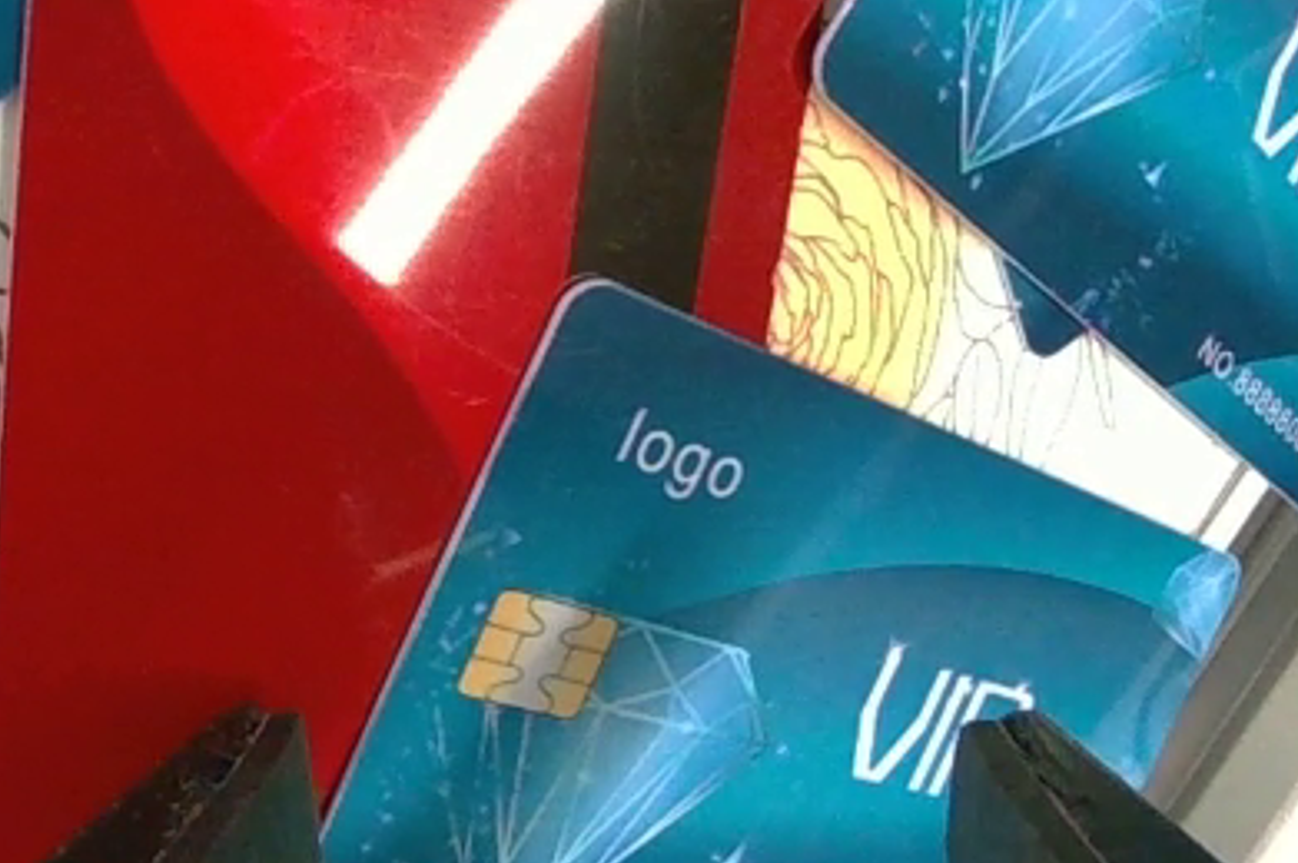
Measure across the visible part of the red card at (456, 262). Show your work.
Physical size ≈ 5.2 cm
Endpoints: (17, 227), (769, 287)
Size in pixels = sqrt((769 - 17)^2 + (287 - 227)^2) = 754 px
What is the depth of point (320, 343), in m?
0.092
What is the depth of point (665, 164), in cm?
10.1
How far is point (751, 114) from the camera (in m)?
0.104
